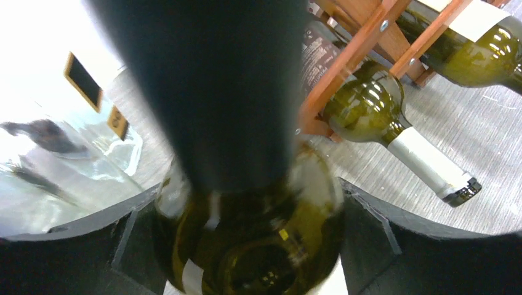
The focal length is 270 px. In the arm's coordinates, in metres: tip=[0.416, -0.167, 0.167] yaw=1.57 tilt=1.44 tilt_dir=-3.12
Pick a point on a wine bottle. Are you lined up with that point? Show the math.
Wine bottle: at (363, 112)
Spot straight below the gripper: (273, 243)
Offset right in the image: about 0.086 m
Offset up in the image: about 0.086 m
Image right, in the arm's axes = (cos(yaw), sin(yaw)) = (cos(1.57), sin(1.57)) = (0.001, 1.000)
Image up, in the arm's axes = (-sin(yaw), cos(yaw)) = (-1.000, 0.001)
Move = offset right * image right + offset up * image up = 0.086 * (0.001, 1.000) + 0.086 * (-1.000, 0.001) = (-0.086, 0.086) m
Goal = tip + move = (0.416, -0.167) + (-0.086, 0.086) = (0.330, -0.081) m
Distance to move = sqrt((-0.086)^2 + 0.086^2) = 0.122 m
Lined up (within 0.02 m)? 0.122 >= 0.02, so no
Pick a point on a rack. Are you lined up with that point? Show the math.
Rack: at (367, 18)
Spot straight below the gripper: (273, 243)
Offset right in the image: about 0.079 m
Offset up in the image: about 0.112 m
Image right, in the arm's axes = (cos(yaw), sin(yaw)) = (cos(1.57), sin(1.57)) = (0.001, 1.000)
Image up, in the arm's axes = (-sin(yaw), cos(yaw)) = (-1.000, 0.001)
Move = offset right * image right + offset up * image up = 0.079 * (0.001, 1.000) + 0.112 * (-1.000, 0.001) = (-0.112, 0.079) m
Goal = tip + move = (0.416, -0.167) + (-0.112, 0.079) = (0.304, -0.088) m
Distance to move = sqrt((-0.112)^2 + 0.079^2) = 0.137 m
Lined up (within 0.02 m)? 0.137 >= 0.02, so no
